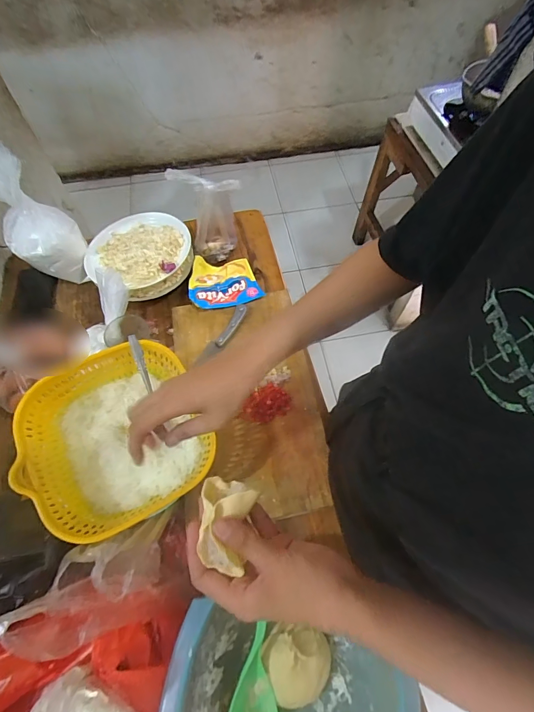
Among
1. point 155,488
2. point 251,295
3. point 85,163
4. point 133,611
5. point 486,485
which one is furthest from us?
point 85,163

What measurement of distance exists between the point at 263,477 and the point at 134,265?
462 millimetres

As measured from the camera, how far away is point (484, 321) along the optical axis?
240mm

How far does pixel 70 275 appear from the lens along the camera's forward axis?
751mm

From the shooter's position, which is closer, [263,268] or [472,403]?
[472,403]

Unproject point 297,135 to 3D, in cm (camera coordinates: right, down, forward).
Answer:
(15.7, -115.2, 189.1)

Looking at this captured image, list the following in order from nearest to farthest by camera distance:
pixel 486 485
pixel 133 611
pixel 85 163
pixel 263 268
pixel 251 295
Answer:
pixel 486 485, pixel 133 611, pixel 251 295, pixel 263 268, pixel 85 163

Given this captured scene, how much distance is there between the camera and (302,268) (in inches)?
66.16

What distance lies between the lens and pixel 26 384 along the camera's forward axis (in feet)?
2.091

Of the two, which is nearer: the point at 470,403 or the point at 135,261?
the point at 470,403

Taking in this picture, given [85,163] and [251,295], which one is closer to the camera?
[251,295]

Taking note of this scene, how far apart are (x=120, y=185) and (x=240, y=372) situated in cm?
188.3

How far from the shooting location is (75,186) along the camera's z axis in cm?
177.6

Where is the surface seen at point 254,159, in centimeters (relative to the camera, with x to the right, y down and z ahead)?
(-6.5, -106.8, 197.7)

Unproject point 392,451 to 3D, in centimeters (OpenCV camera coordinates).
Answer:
(11.3, 8.5, 33.9)

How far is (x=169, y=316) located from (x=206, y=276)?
10.8 cm

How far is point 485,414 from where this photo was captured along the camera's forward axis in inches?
9.48

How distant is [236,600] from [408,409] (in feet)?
0.677

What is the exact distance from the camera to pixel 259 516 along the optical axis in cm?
34.0

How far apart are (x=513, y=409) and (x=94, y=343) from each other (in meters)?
0.621

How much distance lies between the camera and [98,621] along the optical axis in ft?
1.294

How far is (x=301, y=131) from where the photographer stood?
1.870 meters

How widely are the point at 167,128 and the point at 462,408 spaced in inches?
77.75
